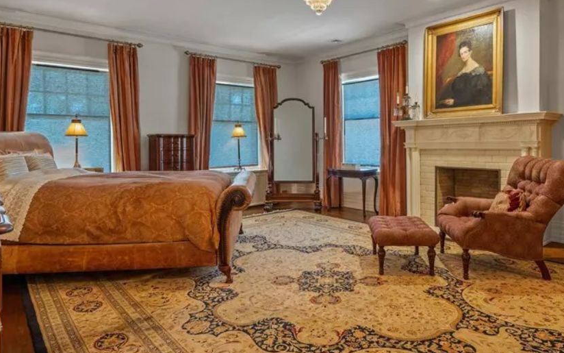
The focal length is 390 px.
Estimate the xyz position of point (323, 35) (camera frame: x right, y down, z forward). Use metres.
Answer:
(0.65, -2.17, 5.90)

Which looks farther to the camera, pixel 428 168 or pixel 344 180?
pixel 344 180

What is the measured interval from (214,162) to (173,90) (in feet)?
4.56

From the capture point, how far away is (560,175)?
9.55 ft

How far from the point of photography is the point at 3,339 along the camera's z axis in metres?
2.37

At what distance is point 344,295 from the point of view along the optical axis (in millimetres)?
2845

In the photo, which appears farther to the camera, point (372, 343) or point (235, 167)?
point (235, 167)

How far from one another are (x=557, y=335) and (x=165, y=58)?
592 centimetres

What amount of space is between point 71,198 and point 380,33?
15.3 feet

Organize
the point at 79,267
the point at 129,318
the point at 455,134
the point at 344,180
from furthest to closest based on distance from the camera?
the point at 344,180 > the point at 455,134 > the point at 79,267 > the point at 129,318

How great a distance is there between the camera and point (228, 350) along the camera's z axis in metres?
2.16

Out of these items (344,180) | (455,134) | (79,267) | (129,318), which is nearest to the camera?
(129,318)

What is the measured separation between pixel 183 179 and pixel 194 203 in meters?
0.35

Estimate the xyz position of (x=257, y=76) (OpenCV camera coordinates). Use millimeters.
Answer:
(-425, -1815, 7065)

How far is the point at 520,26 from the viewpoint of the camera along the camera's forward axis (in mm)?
4089

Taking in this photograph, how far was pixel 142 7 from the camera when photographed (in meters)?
4.79

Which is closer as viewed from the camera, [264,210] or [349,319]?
[349,319]

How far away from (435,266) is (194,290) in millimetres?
2084

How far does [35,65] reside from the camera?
5312 mm

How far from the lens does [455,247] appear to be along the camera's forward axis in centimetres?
408

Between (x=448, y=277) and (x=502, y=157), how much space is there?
1.93 m

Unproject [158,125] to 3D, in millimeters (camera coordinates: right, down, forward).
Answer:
(-1895, -804, 6187)

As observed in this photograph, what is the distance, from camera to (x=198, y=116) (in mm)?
6425
